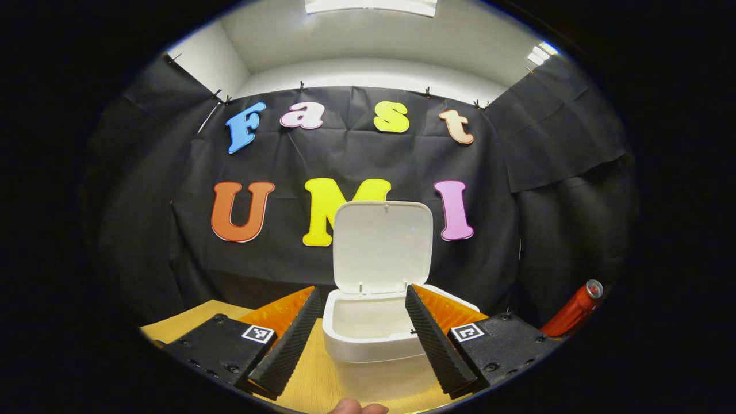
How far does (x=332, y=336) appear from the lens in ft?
0.530

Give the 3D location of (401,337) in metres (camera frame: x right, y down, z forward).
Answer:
(0.039, 0.162, 0.158)

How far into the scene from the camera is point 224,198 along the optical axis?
0.588 m

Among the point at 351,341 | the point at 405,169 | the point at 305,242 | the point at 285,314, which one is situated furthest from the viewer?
the point at 405,169

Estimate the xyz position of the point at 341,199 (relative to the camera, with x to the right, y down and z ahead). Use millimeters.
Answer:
(-93, -49, 678)

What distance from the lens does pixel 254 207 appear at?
24.12 inches

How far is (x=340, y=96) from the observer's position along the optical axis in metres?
0.788

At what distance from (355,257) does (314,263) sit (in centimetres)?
34.8

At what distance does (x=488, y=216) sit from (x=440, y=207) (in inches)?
10.39

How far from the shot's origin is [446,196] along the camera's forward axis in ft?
2.316

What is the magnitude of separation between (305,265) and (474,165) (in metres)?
0.894

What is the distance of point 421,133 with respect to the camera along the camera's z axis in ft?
2.674

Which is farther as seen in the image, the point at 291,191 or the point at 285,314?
the point at 291,191

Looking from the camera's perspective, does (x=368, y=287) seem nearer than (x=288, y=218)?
Yes

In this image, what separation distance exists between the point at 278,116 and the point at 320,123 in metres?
0.233

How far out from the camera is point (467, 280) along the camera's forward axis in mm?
670

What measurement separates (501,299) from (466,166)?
30.29 inches

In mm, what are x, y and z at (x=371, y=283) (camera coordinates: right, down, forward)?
(9, 150, 316)

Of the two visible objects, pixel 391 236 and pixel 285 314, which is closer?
pixel 285 314

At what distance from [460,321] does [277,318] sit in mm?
111

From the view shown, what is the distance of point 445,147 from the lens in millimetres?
794

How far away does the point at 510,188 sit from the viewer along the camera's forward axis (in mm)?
697

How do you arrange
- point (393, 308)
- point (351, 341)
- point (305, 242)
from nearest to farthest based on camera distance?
1. point (351, 341)
2. point (393, 308)
3. point (305, 242)
